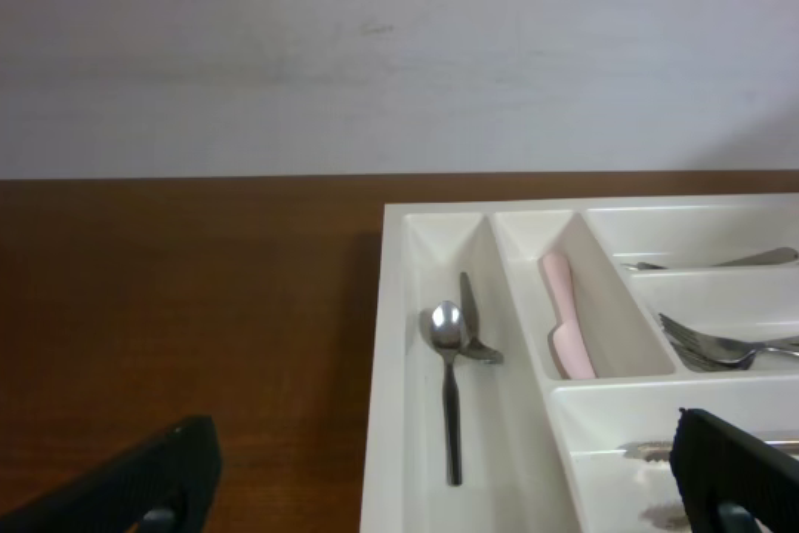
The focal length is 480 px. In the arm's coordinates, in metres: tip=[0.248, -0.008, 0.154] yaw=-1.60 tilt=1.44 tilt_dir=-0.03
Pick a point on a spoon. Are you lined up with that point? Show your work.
Spoon: pixel (446, 326)
Going straight down, the gripper lands: below the image
Offset right in the image ≈ 0.000 m
Offset up in the image ≈ 0.197 m
Image right, in the arm's axes = (cos(yaw), sin(yaw)) = (cos(-1.60), sin(-1.60)) = (-0.029, -1.000)
Image up, in the arm's axes = (-sin(yaw), cos(yaw)) = (1.000, -0.029)
Move = offset right * image right + offset up * image up = 0.000 * (-0.029, -1.000) + 0.197 * (1.000, -0.029) = (0.197, -0.006) m
Goal = tip + move = (0.248, -0.008) + (0.197, -0.006) = (0.445, -0.014) m
Distance to move = sqrt(0.197^2 + (-0.006)^2) = 0.197 m
Lined up (within 0.02 m)? 0.197 >= 0.02, so no
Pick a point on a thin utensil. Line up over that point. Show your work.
Thin utensil: pixel (475, 350)
Going straight down, the gripper lands: below the image
Offset right in the image ≈ 0.021 m
Offset up in the image ≈ 0.191 m
Image right, in the arm's axes = (cos(yaw), sin(yaw)) = (cos(-1.60), sin(-1.60)) = (-0.029, -1.000)
Image up, in the arm's axes = (-sin(yaw), cos(yaw)) = (1.000, -0.029)
Move = offset right * image right + offset up * image up = 0.021 * (-0.029, -1.000) + 0.191 * (1.000, -0.029) = (0.190, -0.027) m
Goal = tip + move = (0.248, -0.008) + (0.190, -0.027) = (0.438, -0.035) m
Distance to move = sqrt(0.190^2 + (-0.027)^2) = 0.192 m
Lined up before moving (within 0.02 m)? 0.192 >= 0.02, so no
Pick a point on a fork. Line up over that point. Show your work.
Fork: pixel (730, 350)
Going straight down, the gripper lands: below the image
Offset right in the image ≈ 0.202 m
Offset up in the image ≈ 0.188 m
Image right, in the arm's axes = (cos(yaw), sin(yaw)) = (cos(-1.60), sin(-1.60)) = (-0.029, -1.000)
Image up, in the arm's axes = (-sin(yaw), cos(yaw)) = (1.000, -0.029)
Move = offset right * image right + offset up * image up = 0.202 * (-0.029, -1.000) + 0.188 * (1.000, -0.029) = (0.182, -0.207) m
Goal = tip + move = (0.248, -0.008) + (0.182, -0.207) = (0.430, -0.215) m
Distance to move = sqrt(0.182^2 + (-0.207)^2) = 0.276 m
Lined up before moving (within 0.02 m)? 0.276 >= 0.02, so no
